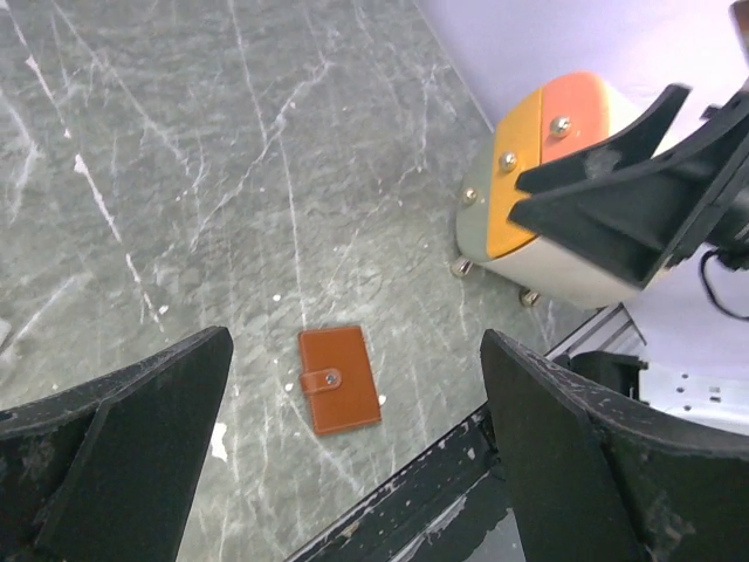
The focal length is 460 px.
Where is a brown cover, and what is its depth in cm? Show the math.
Location: (336, 379)
Edges: (325, 329), (348, 429)
Apparent size = √((348 − 325)² + (429 − 329)²) = 103 px
Actual size ≈ 10.4 cm
Depth = focal length × actual size ÷ apparent size = 460 × 10.4 ÷ 103 = 46.4 cm
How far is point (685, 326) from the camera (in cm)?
70.7
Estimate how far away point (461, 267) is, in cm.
60.5
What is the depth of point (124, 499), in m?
0.09
